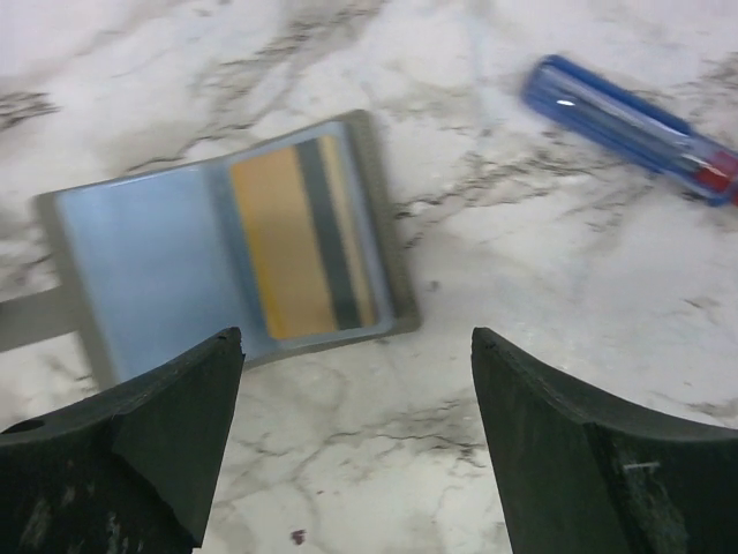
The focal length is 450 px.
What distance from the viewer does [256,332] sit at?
0.219 m

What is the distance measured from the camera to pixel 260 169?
8.23 inches

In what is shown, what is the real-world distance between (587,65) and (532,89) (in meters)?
0.031

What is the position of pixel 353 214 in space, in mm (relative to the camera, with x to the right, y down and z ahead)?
(-9, -31, 211)

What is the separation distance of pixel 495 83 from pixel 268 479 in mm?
228

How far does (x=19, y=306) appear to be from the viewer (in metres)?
0.244

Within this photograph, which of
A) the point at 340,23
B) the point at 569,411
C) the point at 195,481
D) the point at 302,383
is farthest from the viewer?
the point at 302,383

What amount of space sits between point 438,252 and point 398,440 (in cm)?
9.8

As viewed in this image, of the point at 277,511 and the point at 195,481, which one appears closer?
the point at 195,481

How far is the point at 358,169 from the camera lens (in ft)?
0.691

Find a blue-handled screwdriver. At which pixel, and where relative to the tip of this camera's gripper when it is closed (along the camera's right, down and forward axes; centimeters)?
[624, 127], offset (10.8, -8.2, 3.3)

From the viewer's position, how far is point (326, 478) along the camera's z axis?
0.238m

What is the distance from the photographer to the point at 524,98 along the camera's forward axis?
196mm

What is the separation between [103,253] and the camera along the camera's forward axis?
0.716 feet

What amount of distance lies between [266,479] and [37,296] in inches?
6.26

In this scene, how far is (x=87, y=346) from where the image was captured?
0.776 feet

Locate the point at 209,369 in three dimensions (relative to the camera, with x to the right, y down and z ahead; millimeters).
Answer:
(-43, 24, 120)

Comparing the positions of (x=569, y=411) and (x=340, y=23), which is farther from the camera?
(x=340, y=23)
